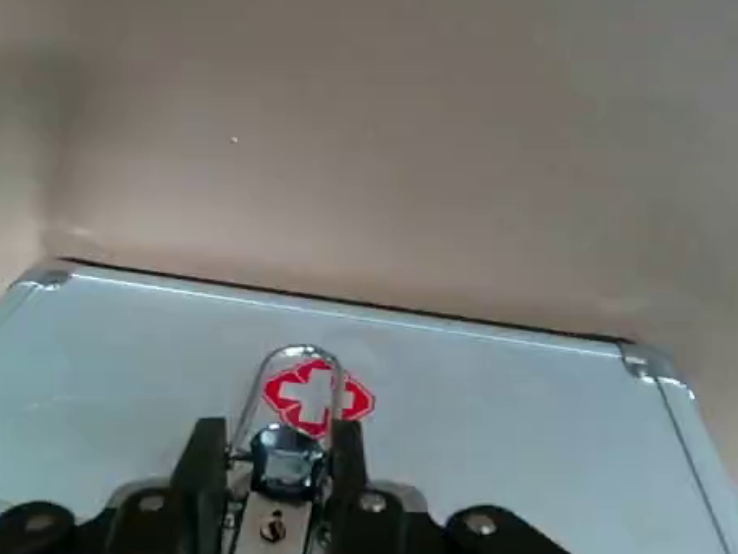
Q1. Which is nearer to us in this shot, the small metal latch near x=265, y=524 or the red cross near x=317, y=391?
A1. I'd say the small metal latch.

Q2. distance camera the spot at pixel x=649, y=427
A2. Estimated at 19.7 cm.

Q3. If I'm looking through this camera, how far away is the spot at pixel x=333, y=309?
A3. I'd estimate 22.9 cm.

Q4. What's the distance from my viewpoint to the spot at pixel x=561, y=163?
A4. I'd estimate 20.3 cm.

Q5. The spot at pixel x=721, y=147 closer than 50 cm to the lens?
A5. yep

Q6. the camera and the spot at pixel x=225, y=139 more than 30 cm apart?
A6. nope

